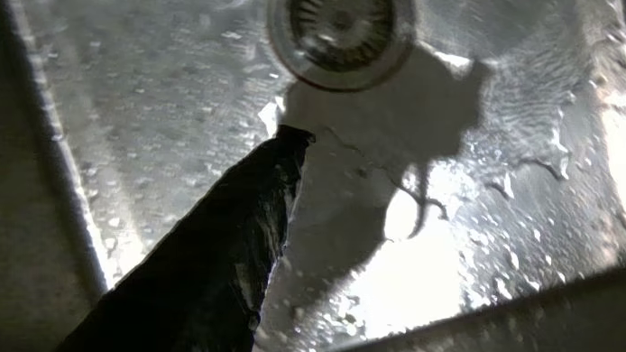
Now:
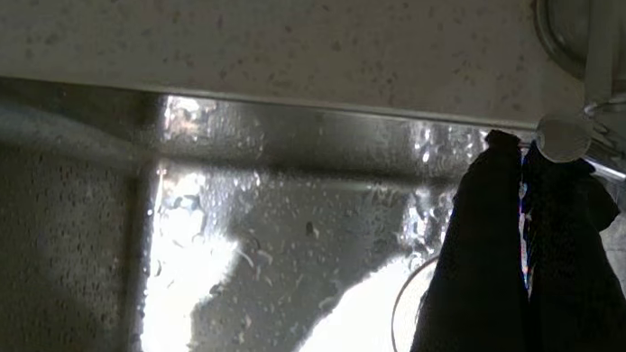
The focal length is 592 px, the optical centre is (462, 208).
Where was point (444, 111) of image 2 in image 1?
out of view
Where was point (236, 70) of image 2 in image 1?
out of view
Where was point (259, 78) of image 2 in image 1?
out of view
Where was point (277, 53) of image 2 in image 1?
out of view
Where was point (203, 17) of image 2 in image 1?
out of view
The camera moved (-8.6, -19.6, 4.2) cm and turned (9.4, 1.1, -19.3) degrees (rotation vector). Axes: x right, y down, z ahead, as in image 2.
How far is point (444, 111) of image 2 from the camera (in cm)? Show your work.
Same point in image 1: out of view, so can't triangulate
Depth ≈ 22.7 cm
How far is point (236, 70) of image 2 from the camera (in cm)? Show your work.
Same point in image 1: out of view, so can't triangulate
Depth ≈ 21.4 cm
